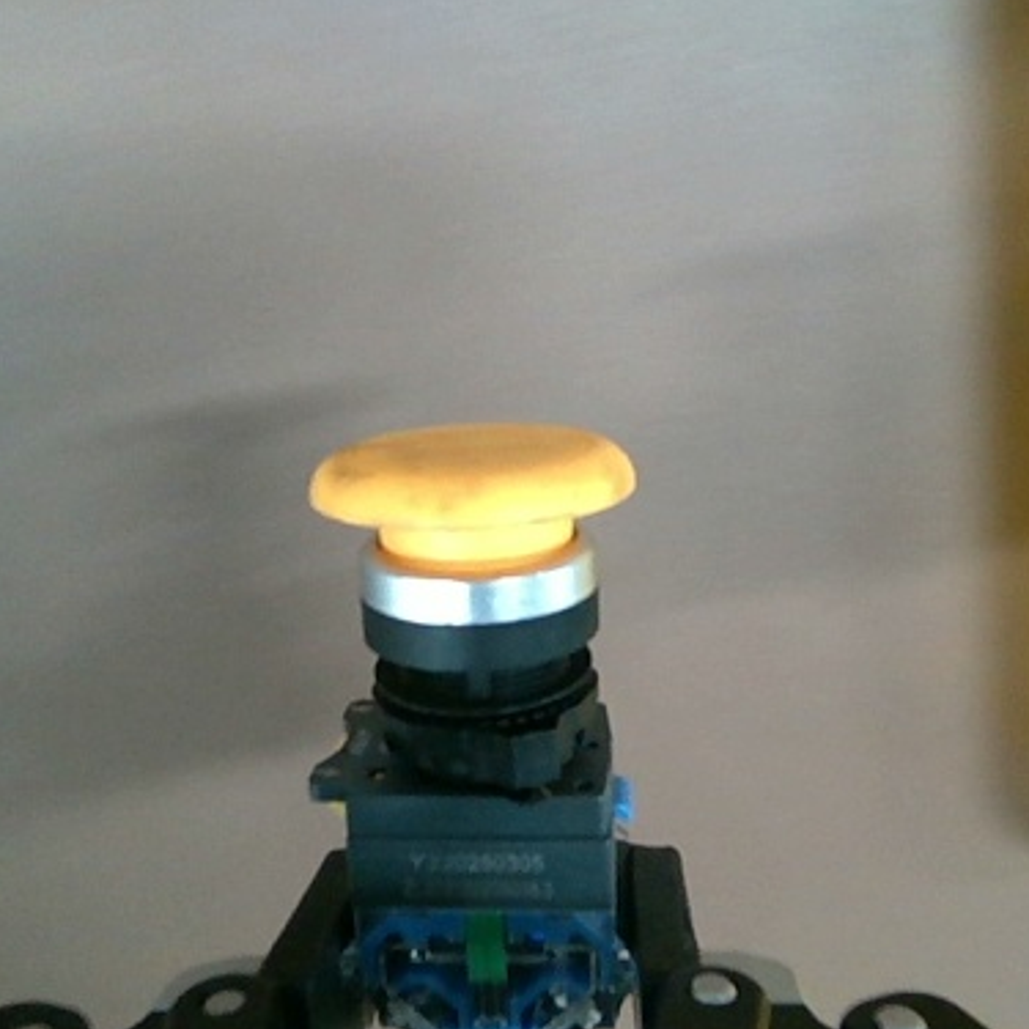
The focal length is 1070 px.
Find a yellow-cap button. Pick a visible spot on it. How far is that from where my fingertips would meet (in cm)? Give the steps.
Where the fingertips would meet: at (498, 901), depth ≈ 16.4 cm
Yellow-cap button: at (462, 498), depth ≈ 11.9 cm
Forward = object depth - fingertip depth = 11.9 - 16.4 = -4.5 cm
Right of the fingertips ≈ -0.1 cm
Down from the fingertips ≈ -6.2 cm
Distance = √(forward² + right² + down²) = √((-4.5)² + (-0.1)² + (-6.2)²) = 7.7 cm
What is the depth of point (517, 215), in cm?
22.4
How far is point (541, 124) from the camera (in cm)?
21.8
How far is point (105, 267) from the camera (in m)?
0.217
